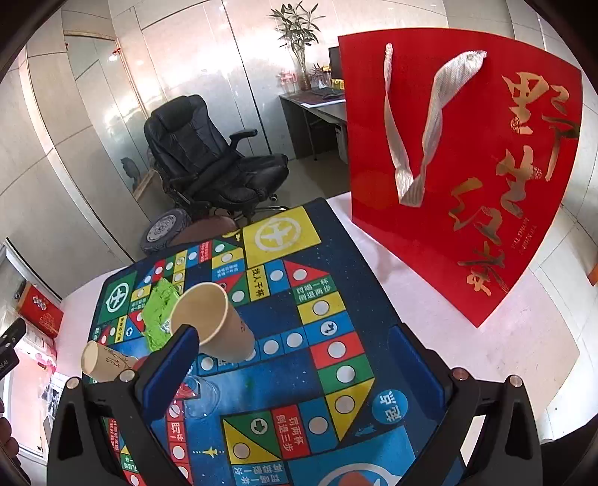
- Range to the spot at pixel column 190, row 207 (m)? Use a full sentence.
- Relative to the camera, the spot at pixel column 190, row 207 sits at a depth of 1.35 metres.
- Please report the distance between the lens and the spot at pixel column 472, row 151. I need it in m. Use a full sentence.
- In camera coordinates, the spot at pixel column 472, row 151 has a depth of 0.13 metres.
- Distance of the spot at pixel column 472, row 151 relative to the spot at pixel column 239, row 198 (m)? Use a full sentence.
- Measured in 3D, the distance from the spot at pixel column 239, row 198 to the spot at pixel column 472, row 151 is 1.16 metres.
